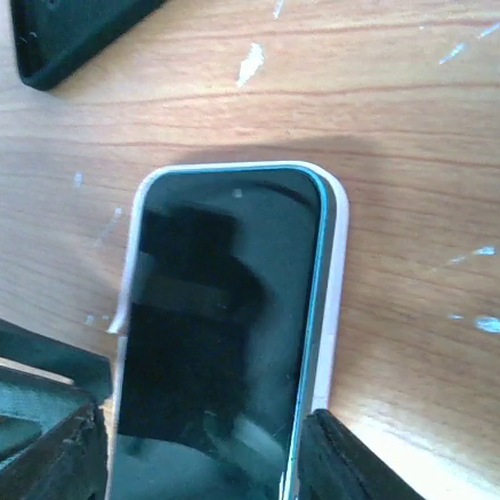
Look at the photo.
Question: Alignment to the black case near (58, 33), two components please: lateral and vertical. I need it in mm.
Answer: 70 mm to the left; 76 mm up

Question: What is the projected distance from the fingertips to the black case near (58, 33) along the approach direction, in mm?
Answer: ~166 mm

